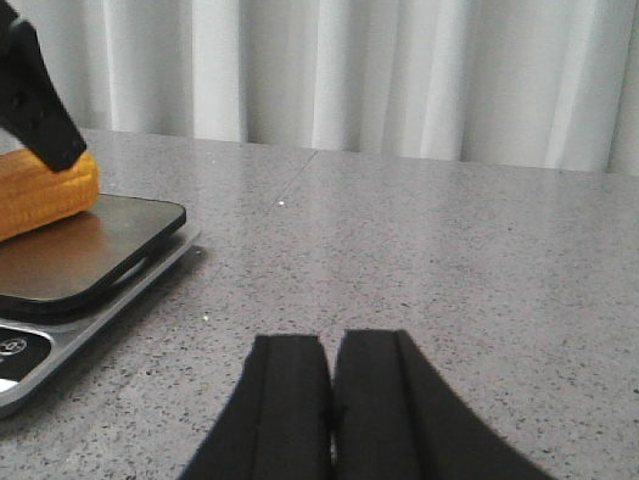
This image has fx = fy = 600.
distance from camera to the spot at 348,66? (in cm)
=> Roughly 67.7 centimeters.
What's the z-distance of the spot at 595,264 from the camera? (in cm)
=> Looks like 43.3 centimeters.
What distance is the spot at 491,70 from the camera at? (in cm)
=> 66.2 centimeters or so.
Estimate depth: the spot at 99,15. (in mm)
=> I'd estimate 723 millimeters.
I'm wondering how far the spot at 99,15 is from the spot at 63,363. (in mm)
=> Around 578 millimeters.
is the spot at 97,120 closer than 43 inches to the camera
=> Yes.
